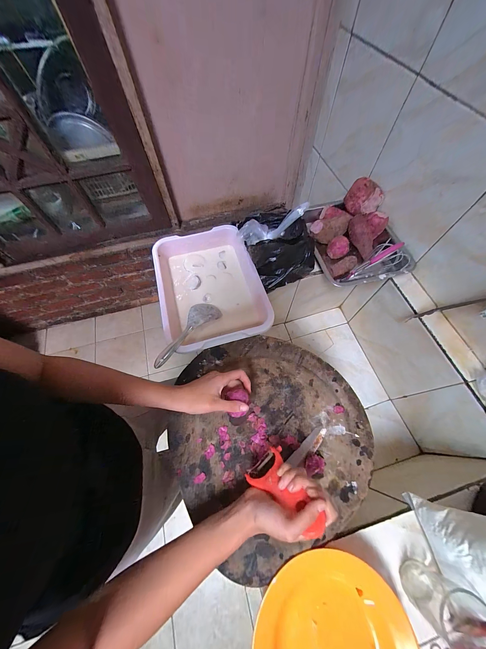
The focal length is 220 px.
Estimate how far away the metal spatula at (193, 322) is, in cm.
48.7
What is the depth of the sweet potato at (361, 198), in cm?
63.3
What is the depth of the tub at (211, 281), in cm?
56.7
